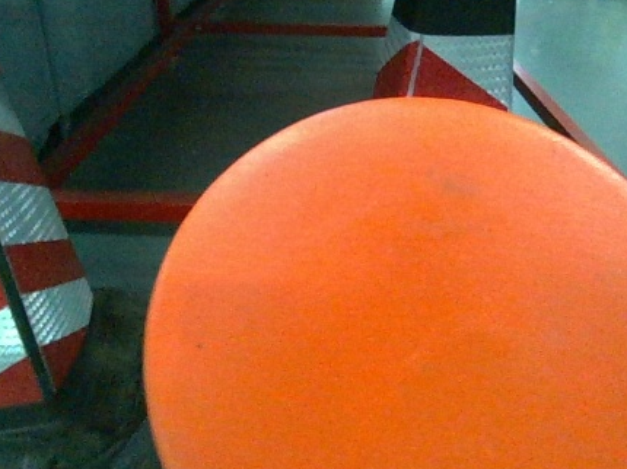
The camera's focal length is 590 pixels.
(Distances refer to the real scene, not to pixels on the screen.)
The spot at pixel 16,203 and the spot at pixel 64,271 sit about 128 millimetres from each other.
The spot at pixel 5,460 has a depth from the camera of 661 millimetres.
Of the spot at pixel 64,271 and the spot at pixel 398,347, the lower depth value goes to the spot at pixel 398,347.
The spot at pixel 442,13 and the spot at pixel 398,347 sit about 531 millimetres from each other.
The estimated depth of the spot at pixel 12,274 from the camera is 607 millimetres.
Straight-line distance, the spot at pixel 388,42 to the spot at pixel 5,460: 635 millimetres.
